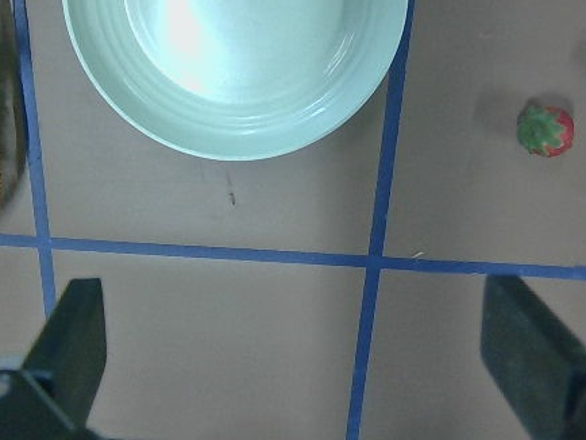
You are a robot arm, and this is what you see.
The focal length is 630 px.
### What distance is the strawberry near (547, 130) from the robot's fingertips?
~10.8 inches

